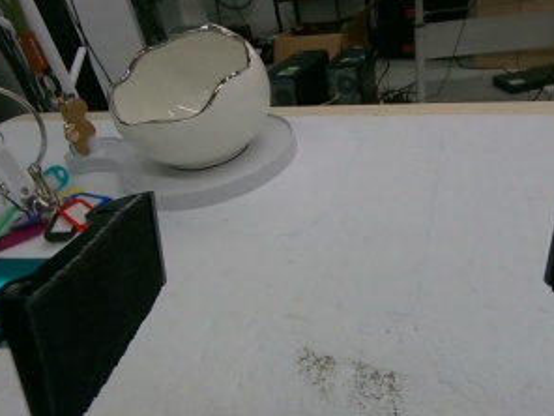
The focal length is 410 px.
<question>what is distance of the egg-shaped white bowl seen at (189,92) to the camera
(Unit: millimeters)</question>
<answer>The depth is 392 mm.</answer>
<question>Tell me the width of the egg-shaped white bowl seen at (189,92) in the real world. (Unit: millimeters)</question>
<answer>I'd estimate 125 mm.</answer>
